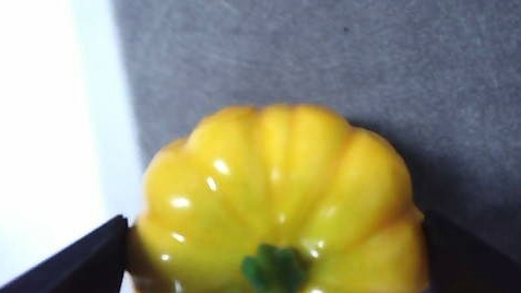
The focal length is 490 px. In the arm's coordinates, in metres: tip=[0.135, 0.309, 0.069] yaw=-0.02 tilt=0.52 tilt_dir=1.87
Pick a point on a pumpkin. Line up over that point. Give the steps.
Pumpkin: pixel (279, 229)
Where the gripper would land: (278, 230)
Offset right in the image ≈ 0.003 m
Offset up in the image ≈ 0.002 m
Image right, in the arm's axes = (cos(yaw), sin(yaw)) = (cos(-0.02), sin(-0.02)) = (1.000, -0.020)
Image up, in the arm's axes = (-sin(yaw), cos(yaw)) = (0.020, 1.000)
Move = offset right × image right + offset up × image up = 0.003 × (1.000, -0.020) + 0.002 × (0.020, 1.000) = (0.003, 0.002) m
Goal = tip + move = (0.135, 0.309) + (0.003, 0.002) = (0.138, 0.311) m
Distance to move = √(0.003² + 0.002²) = 0.004 m
Lined up already (within 0.02 m)? 0.004 < 0.02, so yes
